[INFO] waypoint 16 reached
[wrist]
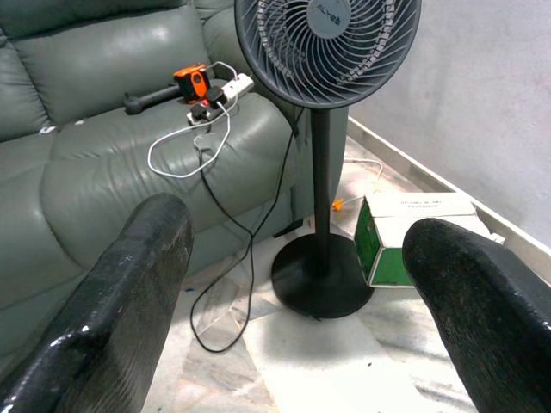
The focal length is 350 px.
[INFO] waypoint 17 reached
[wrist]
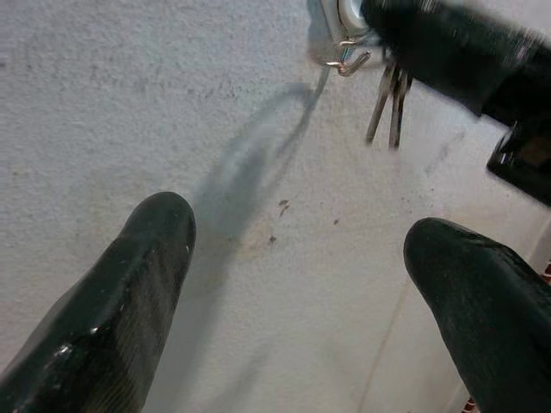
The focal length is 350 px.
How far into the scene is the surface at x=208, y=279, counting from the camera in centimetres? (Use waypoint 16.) 104.0
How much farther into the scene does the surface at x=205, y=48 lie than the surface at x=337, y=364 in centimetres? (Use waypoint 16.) 30.1
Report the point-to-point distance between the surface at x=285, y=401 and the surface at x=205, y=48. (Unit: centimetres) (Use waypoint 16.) 104.2
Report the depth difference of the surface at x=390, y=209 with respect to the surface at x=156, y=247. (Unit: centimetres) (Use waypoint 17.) 20.9
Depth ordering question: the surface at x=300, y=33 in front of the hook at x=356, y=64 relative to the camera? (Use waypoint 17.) yep
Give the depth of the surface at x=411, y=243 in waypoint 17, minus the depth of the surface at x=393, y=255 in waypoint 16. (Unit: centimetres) -75.7
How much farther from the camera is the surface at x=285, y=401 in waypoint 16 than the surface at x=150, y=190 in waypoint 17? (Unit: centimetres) 60.9
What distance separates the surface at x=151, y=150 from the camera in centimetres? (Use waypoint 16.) 78.8
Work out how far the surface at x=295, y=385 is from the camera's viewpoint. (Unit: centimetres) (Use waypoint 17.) 32.6
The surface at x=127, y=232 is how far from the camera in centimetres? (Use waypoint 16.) 7.6
